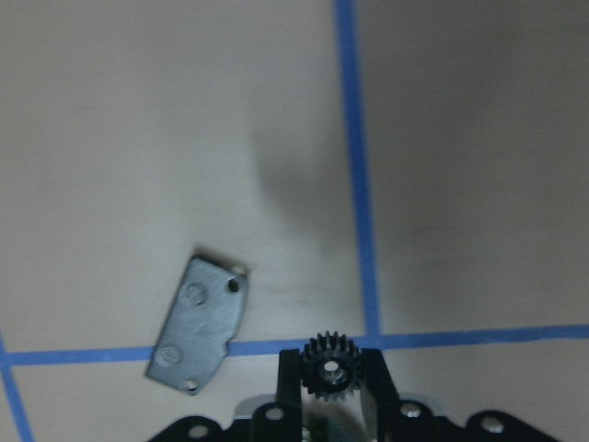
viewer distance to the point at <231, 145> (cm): 23.5
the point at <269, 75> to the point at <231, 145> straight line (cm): 4.2
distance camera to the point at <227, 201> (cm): 24.4
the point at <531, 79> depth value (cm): 21.8
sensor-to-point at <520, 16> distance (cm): 21.1
